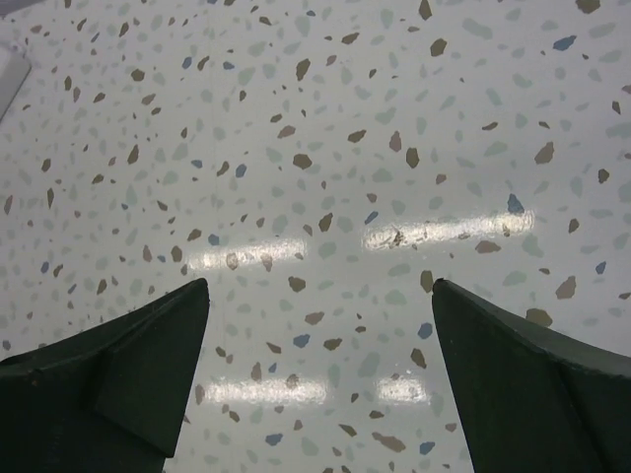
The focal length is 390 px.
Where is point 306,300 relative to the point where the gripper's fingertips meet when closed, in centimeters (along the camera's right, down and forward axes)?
(-1.6, 4.0, 24.2)

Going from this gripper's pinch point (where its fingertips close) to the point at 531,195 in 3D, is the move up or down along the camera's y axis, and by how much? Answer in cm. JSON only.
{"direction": "up", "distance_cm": 6.0}

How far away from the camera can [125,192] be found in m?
0.466

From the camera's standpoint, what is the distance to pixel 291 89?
0.418 m

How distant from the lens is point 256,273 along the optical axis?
0.409 m

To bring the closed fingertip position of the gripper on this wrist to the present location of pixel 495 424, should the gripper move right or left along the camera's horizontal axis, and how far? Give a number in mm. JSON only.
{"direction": "right", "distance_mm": 44}

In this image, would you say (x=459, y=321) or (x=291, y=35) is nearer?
(x=459, y=321)

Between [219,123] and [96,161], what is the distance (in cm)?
17.7

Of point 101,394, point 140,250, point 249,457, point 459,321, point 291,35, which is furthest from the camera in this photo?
point 140,250

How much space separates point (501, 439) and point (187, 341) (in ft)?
0.312

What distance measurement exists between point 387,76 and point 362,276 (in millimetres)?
203

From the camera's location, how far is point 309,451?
0.376 m

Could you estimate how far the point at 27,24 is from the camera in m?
0.540

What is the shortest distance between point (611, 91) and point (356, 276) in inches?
10.94

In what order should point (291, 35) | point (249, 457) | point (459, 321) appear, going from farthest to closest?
point (291, 35) > point (249, 457) > point (459, 321)

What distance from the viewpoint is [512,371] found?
0.088m

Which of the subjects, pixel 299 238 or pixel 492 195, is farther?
pixel 299 238

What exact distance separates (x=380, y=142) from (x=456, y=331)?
0.292m

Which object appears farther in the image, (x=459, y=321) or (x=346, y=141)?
(x=346, y=141)

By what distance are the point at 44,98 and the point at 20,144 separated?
0.072 m

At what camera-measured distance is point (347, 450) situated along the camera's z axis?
366 millimetres

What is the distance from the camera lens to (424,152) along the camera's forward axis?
373mm

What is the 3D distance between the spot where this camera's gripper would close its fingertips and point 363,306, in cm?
23.3

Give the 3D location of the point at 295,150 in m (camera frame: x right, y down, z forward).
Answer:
(-0.030, -0.097, 0.410)

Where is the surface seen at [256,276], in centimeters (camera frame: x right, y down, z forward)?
(-7.0, 3.6, 40.9)

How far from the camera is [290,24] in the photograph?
42.6cm

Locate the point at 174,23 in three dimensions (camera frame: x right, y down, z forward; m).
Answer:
(-0.183, -0.269, 0.470)
